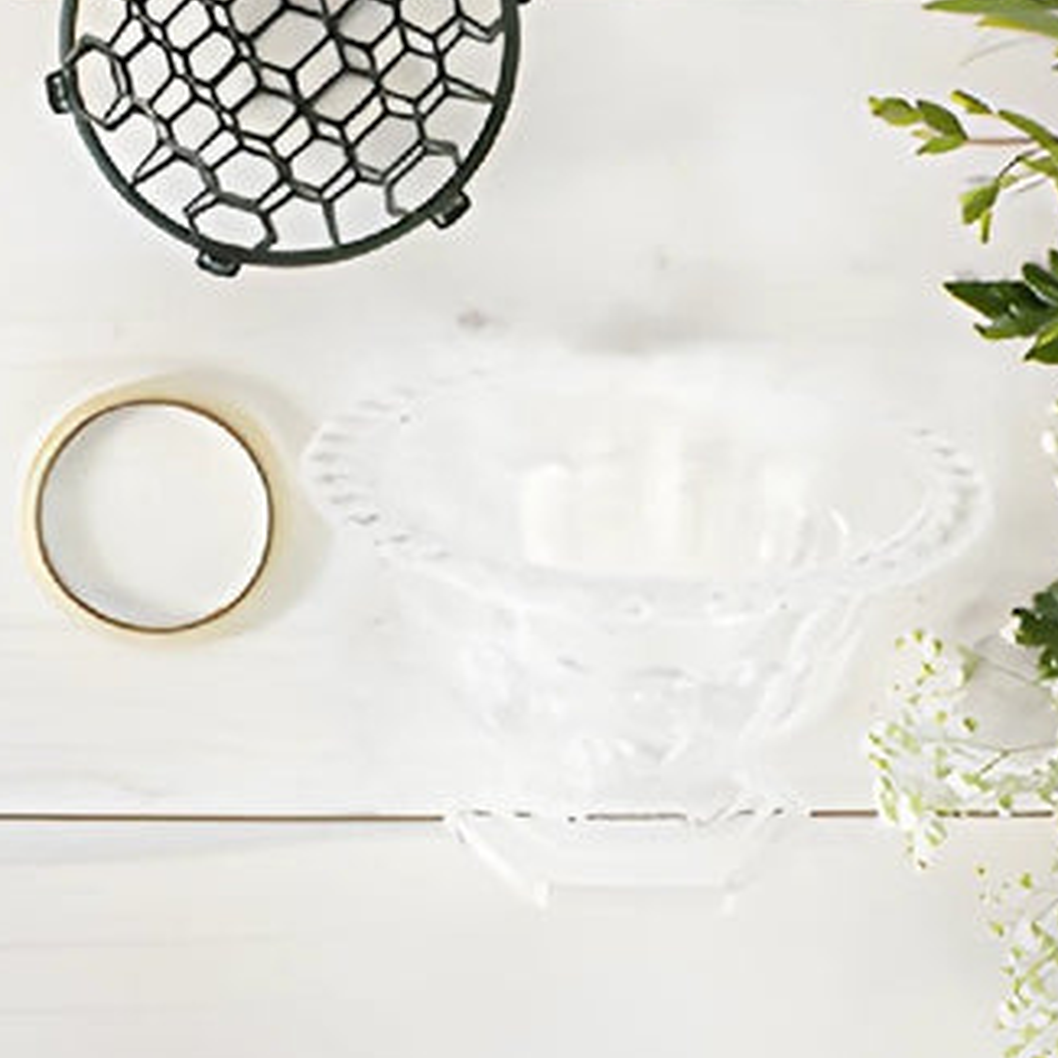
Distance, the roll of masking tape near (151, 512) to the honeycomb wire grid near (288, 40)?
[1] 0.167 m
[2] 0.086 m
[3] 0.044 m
[1]
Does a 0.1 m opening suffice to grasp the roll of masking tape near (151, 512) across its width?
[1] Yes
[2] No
[1]
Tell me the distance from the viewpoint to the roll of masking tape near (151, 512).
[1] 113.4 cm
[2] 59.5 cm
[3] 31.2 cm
[1]
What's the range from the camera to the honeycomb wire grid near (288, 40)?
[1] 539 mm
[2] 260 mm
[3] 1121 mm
[3]
